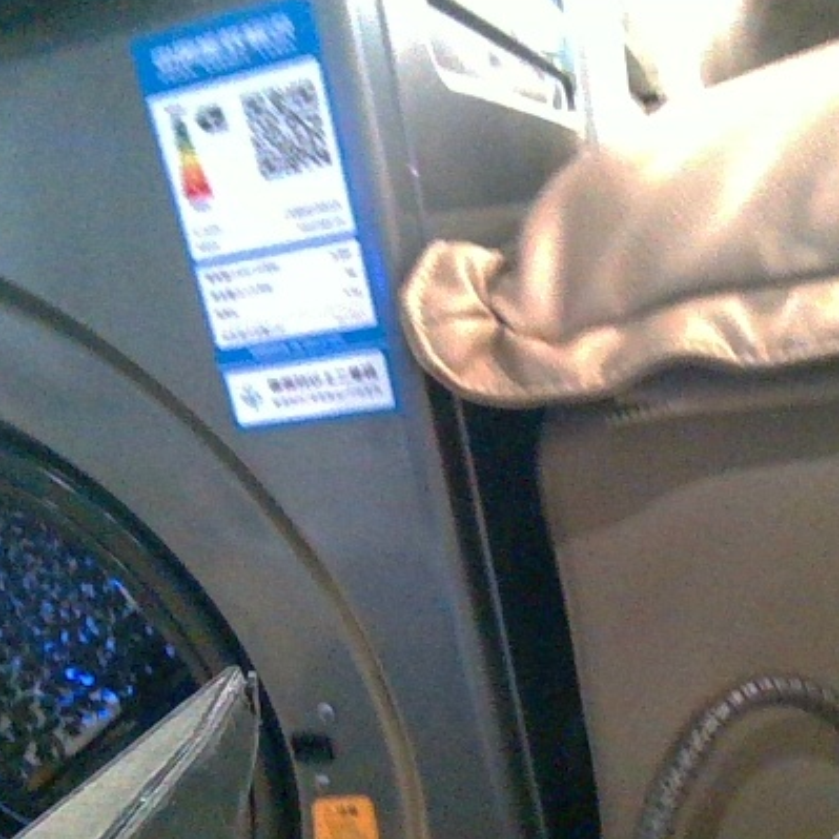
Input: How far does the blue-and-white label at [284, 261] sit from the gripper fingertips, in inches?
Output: ~8.6in
